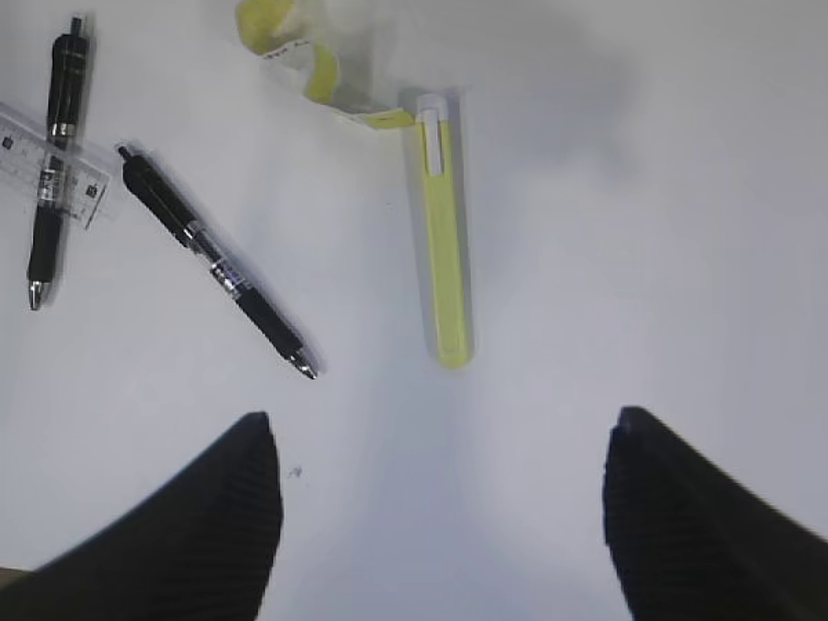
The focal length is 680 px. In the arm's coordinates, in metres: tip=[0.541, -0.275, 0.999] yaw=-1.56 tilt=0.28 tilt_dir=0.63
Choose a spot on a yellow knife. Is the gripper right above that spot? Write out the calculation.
Yellow knife: at (443, 244)
Where the gripper would land: (502, 256)
Gap right in the image ≈ -0.027 m
Gap up in the image ≈ 0.005 m
Image right, in the arm's axes = (cos(yaw), sin(yaw)) = (cos(-1.56), sin(-1.56)) = (0.011, -1.000)
Image up, in the arm's axes = (-sin(yaw), cos(yaw)) = (1.000, 0.011)
Move = gap right × image right + gap up × image up = -0.027 × (0.011, -1.000) + 0.005 × (1.000, 0.011) = (0.005, 0.027) m
Goal = tip + move = (0.541, -0.275) + (0.005, 0.027) = (0.546, -0.248) m
Length of the move = √(0.005² + 0.027²) = 0.027 m
Lined up (within 0.02 m)? 0.027 ≥ 0.02, so no
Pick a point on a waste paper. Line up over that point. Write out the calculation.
Waste paper: at (298, 44)
Where the gripper would land: (502, 256)
Gap right in the image ≈ -0.094 m
Gap up in the image ≈ 0.096 m
Image right, in the arm's axes = (cos(yaw), sin(yaw)) = (cos(-1.56), sin(-1.56)) = (0.011, -1.000)
Image up, in the arm's axes = (-sin(yaw), cos(yaw)) = (1.000, 0.011)
Move = gap right × image right + gap up × image up = -0.094 × (0.011, -1.000) + 0.096 × (1.000, 0.011) = (0.095, 0.095) m
Goal = tip + move = (0.541, -0.275) + (0.095, 0.095) = (0.636, -0.180) m
Length of the move = √(0.095² + 0.095²) = 0.134 m
Lined up before the move (within 0.02 m)? 0.134 ≥ 0.02, so no
